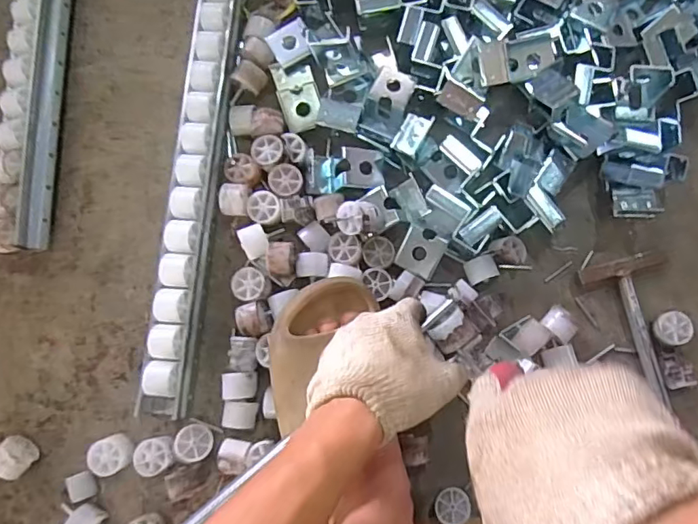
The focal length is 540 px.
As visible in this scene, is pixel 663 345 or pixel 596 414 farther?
pixel 663 345

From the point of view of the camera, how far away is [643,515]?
0.574 ft

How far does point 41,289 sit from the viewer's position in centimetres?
62.9

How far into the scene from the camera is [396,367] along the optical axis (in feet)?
1.313

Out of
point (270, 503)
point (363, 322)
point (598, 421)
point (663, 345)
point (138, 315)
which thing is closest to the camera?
point (598, 421)

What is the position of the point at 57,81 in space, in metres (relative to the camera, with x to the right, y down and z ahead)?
(-0.314, -0.199, 0.636)

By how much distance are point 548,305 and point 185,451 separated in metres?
0.395

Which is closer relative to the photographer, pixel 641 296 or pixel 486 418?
pixel 486 418

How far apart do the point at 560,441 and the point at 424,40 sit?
48.8cm

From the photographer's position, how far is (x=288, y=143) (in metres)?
0.600

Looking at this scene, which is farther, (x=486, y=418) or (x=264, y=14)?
(x=264, y=14)

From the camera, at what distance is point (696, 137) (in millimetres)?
581

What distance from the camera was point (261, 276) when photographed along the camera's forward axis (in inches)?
22.75

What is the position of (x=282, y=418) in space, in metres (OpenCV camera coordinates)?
(-0.058, 0.143, 0.507)

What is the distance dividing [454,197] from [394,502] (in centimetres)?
30.0

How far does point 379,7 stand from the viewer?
1.977ft

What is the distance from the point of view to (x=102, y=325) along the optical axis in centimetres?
61.4

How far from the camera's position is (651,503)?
0.175m

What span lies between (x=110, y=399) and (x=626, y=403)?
1.763 ft

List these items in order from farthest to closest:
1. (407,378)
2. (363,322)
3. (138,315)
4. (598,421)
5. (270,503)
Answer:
(138,315)
(363,322)
(407,378)
(270,503)
(598,421)

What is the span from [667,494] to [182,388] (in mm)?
476

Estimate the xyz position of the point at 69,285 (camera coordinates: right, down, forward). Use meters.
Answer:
(-0.292, 0.024, 0.622)

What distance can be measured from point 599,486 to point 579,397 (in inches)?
1.55
